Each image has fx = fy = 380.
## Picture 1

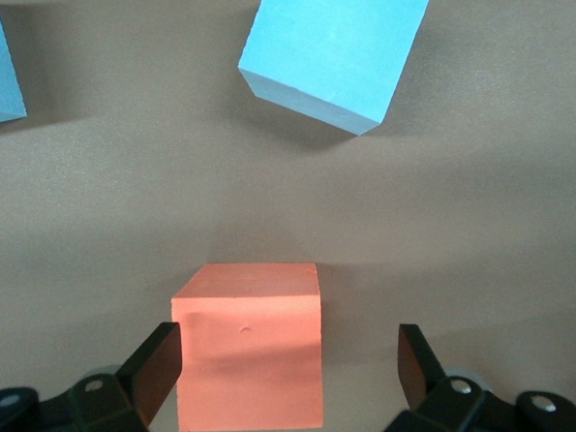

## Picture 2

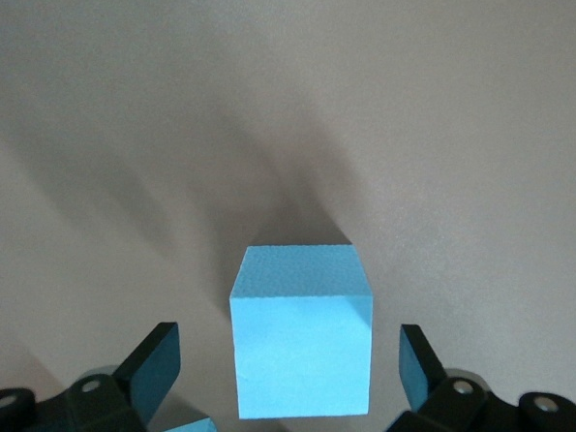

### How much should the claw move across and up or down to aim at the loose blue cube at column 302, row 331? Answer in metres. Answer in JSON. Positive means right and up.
{"right_m": 0.006, "up_m": 0.009}

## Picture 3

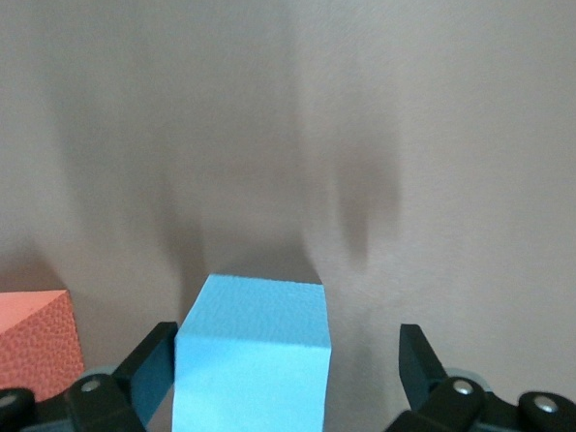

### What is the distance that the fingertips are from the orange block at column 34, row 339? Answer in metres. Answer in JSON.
{"result_m": 0.115}

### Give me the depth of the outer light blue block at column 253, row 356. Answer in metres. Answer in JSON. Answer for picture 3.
{"result_m": 0.140}

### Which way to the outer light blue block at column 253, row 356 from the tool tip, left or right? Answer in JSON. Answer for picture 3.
{"result": "left"}

